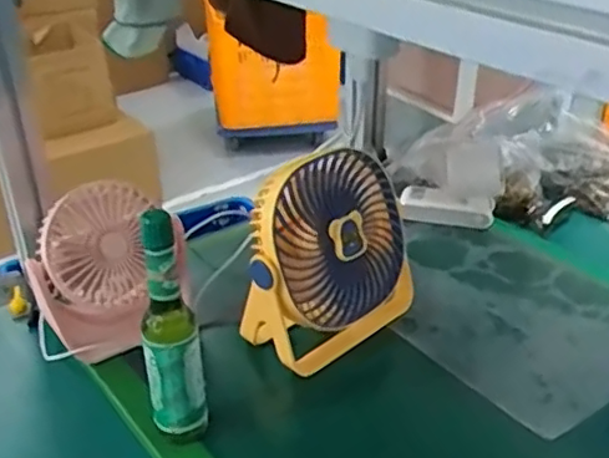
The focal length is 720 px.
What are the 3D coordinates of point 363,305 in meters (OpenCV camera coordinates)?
(0.052, 0.068, 0.630)

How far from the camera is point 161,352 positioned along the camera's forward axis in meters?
0.486

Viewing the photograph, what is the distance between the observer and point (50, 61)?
5.826 ft

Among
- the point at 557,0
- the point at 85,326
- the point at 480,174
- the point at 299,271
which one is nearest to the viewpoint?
the point at 557,0

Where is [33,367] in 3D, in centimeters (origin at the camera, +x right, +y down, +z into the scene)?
(-22.4, 11.5, 59.2)

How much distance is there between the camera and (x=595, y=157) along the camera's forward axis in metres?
0.894

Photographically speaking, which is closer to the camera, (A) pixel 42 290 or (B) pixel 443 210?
(A) pixel 42 290

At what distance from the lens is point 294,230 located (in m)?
0.632

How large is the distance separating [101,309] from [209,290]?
0.105 meters

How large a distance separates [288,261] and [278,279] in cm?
1.6

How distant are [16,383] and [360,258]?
0.305 m

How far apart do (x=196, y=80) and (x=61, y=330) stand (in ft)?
7.640

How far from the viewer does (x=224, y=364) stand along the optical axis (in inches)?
25.18

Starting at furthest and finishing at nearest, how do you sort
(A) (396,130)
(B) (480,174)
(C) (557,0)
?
(A) (396,130)
(B) (480,174)
(C) (557,0)

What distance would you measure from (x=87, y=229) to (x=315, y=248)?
195mm

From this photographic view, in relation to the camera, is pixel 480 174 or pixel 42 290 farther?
pixel 480 174

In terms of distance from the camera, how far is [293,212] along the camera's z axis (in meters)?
0.616

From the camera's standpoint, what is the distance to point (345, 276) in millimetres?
615

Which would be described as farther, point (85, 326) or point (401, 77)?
point (401, 77)

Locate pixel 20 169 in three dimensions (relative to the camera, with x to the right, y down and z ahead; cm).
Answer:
(-39.4, -8.2, 100.8)

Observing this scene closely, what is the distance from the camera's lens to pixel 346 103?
2.880ft

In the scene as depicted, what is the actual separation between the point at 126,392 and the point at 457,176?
433 millimetres

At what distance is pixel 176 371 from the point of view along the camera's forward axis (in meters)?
0.497
